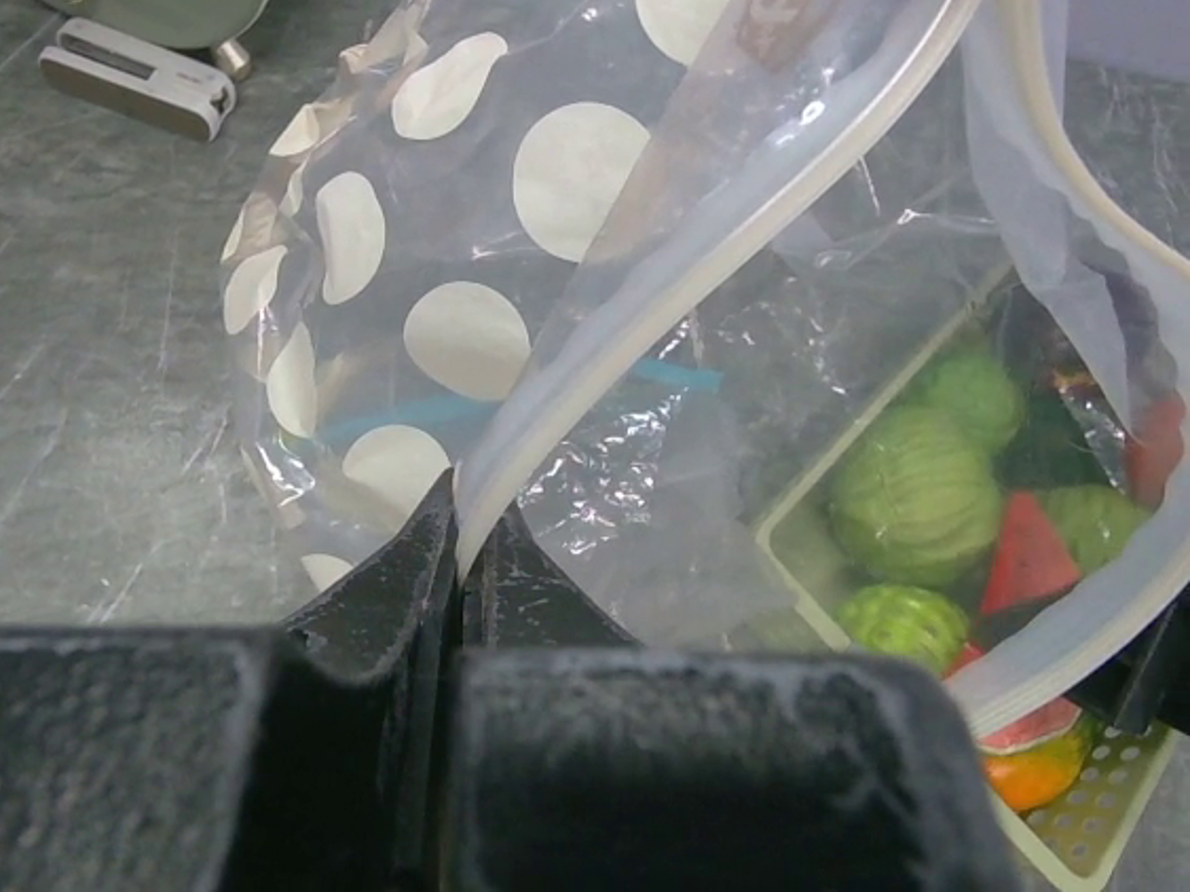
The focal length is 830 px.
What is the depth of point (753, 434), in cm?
39.5
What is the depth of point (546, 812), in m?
0.03
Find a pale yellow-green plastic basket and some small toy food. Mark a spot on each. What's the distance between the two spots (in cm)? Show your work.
Pale yellow-green plastic basket: at (1070, 840), depth ≈ 37.5 cm
Small toy food: at (916, 499), depth ≈ 40.2 cm
Difference across the image ≈ 16.3 cm
Depth difference = 40.2 − 37.5 = 2.7 cm
Total distance = √(difference across the image² + depth difference²) = √(16.3² + 2.7²) = 16.5 cm
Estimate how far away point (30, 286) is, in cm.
44.0
